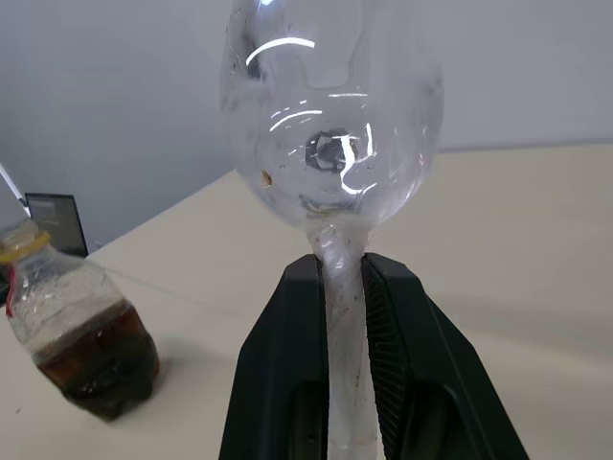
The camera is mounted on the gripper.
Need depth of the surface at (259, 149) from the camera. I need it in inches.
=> Approximately 4.6 inches.
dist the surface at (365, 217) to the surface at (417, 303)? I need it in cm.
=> Approximately 4.3 centimeters.
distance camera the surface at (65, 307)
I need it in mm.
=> Approximately 253 millimeters.
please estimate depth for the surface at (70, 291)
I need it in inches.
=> Approximately 10.1 inches.
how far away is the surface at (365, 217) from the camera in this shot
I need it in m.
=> Approximately 0.110 meters.
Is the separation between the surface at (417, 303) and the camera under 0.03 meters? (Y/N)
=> N.
